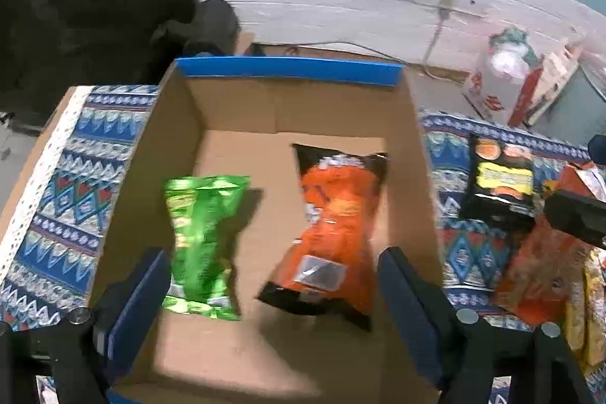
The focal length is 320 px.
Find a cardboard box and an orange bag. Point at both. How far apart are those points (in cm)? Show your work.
Cardboard box: at (423, 177), depth ~ 21.6 cm
Orange bag: at (335, 230), depth ~ 23.6 cm
Offset across the image ~ 7.4 cm
Depth offset = 23.6 - 21.6 = 2.0 cm
Distance = sqrt(offset across the image**2 + depth offset**2) = sqrt(7.4**2 + 2.0**2) = 7.7 cm
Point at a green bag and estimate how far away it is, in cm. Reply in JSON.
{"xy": [204, 241], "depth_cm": 25.3}
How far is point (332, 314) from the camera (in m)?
0.27
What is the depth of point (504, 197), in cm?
25.5
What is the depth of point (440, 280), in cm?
17.0
